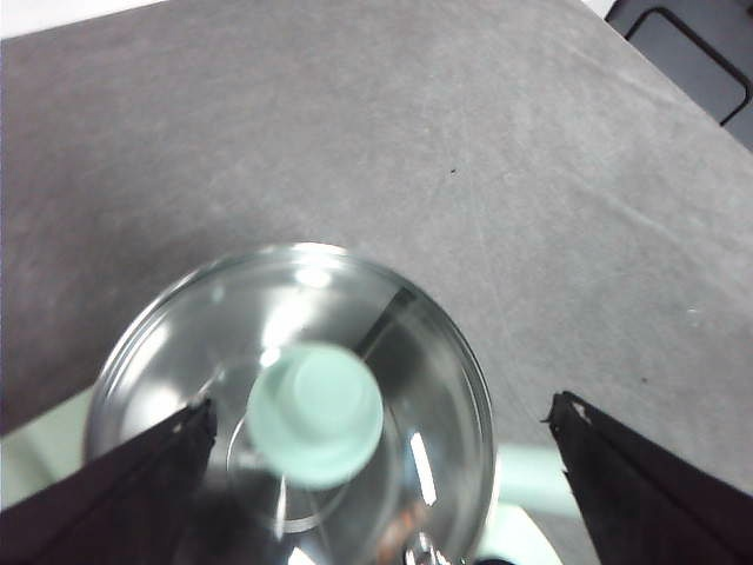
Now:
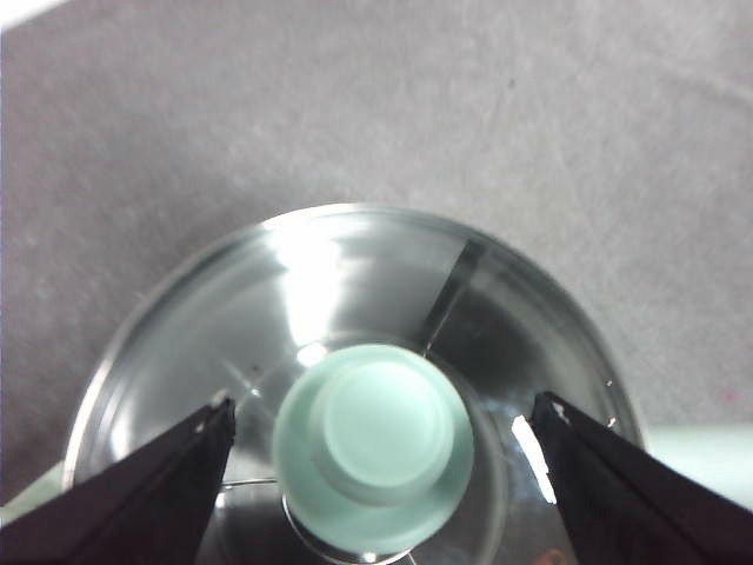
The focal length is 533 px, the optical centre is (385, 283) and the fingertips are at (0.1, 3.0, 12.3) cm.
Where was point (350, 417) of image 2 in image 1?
[311, 380]
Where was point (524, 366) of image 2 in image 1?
[426, 384]
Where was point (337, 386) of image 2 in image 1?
[304, 363]
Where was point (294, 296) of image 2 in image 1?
[267, 308]
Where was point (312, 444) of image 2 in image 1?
[282, 397]
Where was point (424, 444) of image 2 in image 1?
[354, 402]
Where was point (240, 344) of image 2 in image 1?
[222, 335]
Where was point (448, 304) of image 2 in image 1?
[380, 332]
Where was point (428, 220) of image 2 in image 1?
[377, 268]
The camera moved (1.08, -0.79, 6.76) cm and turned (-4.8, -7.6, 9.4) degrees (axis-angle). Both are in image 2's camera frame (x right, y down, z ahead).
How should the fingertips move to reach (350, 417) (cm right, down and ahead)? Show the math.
In image 1: (311, 380)
Lens distortion: small
Corrected for the turn = (311, 380) rotated by (4.8, 7.6, -9.4) degrees = (395, 339)
Disparity in y = 339 − 417 = -78 px
Pixels from centre = 339 − 283 = 56 px
Depth = (focal length × move down − pixels from centre × move ahead) ÷ disparity = (533 × (-0.79) − 56 × 6.76) ÷ (-78) = (-421.07 − 378.56) ÷ (-78) = -799.63 ÷ (-78) = 10.3 cm
Right of the camera = (x − centre x) × depth ÷ focal length = (350 − 385) × 10.3 ÷ 533 = -0.7 cm
Down from the camera = (y − centre y) × depth ÷ focal length = (417 − 283) × 10.3 ÷ 533 = 2.6 cm
Offset = (right, down, depth) − fingertips = (-0.7, 2.6, 10.3) − (0.1, 3.0, 12.3) = (-0.8, -0.4, -2.0) cm
Is that point where the fingertips would close? maybe
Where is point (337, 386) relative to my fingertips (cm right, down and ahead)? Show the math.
In image 1: (304, 363)
Lens distortion: small
Corrected for the turn = (304, 363) rotated by (4.8, 7.6, -9.4) degrees = (386, 324)
Disparity in y = 324 − 386 = -62 px
Pixels from centre = 324 − 283 = 41 px
Depth = (focal length × move down − pixels from centre × move ahead) ÷ disparity = (533 × (-0.79) − 41 × 6.76) ÷ (-62) = (-421.07 − 277.16) ÷ (-62) = -698.23 ÷ (-62) = 11.3 cm
Right of the camera = (x − centre x) × depth ÷ focal length = (337 − 385) × 11.3 ÷ 533 = -1.0 cm
Down from the camera = (y − centre y) × depth ÷ focal length = (386 − 283) × 11.3 ÷ 533 = 2.2 cm
Offset = (right, down, depth) − fingertips = (-1.0, 2.2, 11.3) − (0.1, 3.0, 12.3) = (-1.1, -0.8, -1.0) cm
Is that point where the fingertips would close? maybe
